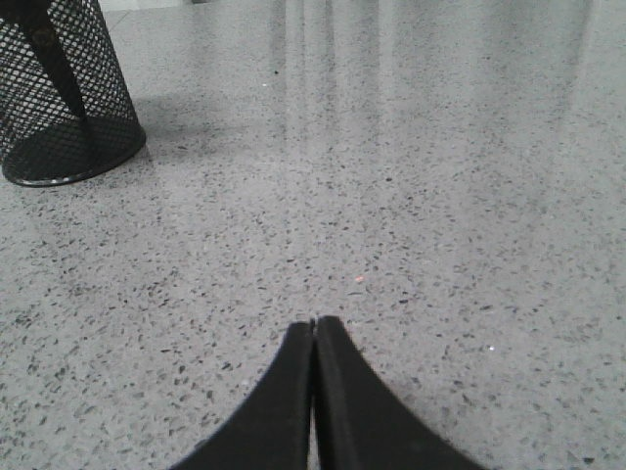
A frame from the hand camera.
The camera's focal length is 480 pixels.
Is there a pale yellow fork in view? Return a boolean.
false
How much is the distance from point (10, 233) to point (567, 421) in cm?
24.2 cm
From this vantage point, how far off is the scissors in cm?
I can't tell, because I don't see any scissors.
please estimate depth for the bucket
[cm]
26.0 cm
